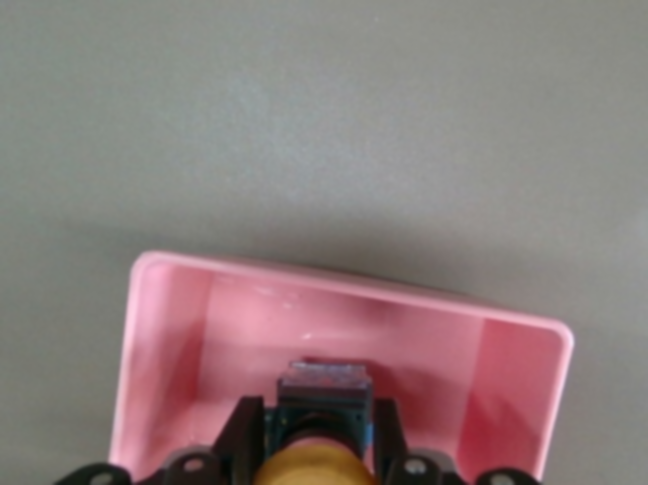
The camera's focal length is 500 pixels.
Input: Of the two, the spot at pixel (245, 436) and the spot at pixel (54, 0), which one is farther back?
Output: The spot at pixel (54, 0) is further.
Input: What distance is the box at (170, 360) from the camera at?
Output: Close to 19.8 cm.
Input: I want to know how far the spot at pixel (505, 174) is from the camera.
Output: Around 22.6 cm.
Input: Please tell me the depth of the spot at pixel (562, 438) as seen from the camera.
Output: The spot at pixel (562, 438) sits about 23.6 cm away.
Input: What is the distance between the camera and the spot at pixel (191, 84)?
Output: I'd estimate 22.9 cm.
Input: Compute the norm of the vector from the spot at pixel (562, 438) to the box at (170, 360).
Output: Best guess: 18.8 cm.
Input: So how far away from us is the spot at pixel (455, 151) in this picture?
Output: Looks like 22.6 cm.
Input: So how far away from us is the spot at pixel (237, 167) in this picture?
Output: Around 23.1 cm.
